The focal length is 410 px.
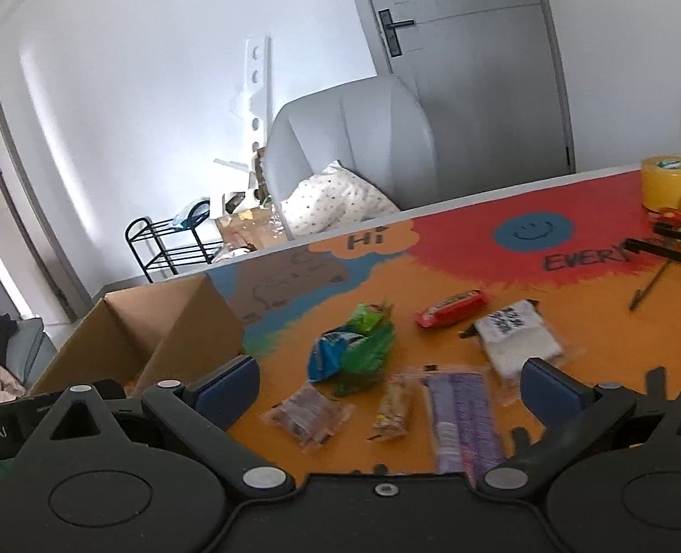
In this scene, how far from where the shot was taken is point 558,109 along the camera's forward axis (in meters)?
1.65

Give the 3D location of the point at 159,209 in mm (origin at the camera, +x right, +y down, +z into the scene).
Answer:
(-1105, -391, 2313)

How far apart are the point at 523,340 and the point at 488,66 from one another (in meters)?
1.76

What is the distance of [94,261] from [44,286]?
482mm

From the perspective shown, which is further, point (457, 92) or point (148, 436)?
point (457, 92)

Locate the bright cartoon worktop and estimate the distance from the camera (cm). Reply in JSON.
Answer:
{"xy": [623, 316], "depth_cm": 27.4}

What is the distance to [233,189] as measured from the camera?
73.39 inches

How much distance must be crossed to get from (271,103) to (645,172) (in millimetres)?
1807

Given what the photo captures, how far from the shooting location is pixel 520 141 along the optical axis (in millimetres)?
1776

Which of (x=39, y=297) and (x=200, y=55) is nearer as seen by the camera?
(x=200, y=55)

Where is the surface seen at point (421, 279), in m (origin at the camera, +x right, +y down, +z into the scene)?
(0.084, 0.004, 0.422)

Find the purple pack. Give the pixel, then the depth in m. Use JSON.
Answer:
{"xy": [463, 415], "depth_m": 0.223}

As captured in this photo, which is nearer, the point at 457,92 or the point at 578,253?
the point at 578,253

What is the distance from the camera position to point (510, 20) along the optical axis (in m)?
1.47

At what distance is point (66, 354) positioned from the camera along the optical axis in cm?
33.6

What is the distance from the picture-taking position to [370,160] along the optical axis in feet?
3.52

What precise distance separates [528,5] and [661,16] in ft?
3.16

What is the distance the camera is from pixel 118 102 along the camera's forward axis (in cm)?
198.0

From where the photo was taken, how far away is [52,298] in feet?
8.46
